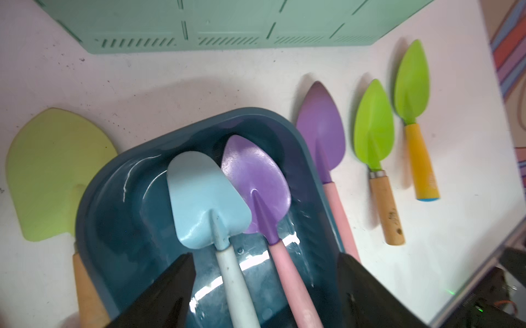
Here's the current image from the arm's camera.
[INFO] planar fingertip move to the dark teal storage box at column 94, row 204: Left 105 millimeters, up 14 millimeters.
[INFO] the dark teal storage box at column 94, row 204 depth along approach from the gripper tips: 28 millimeters.
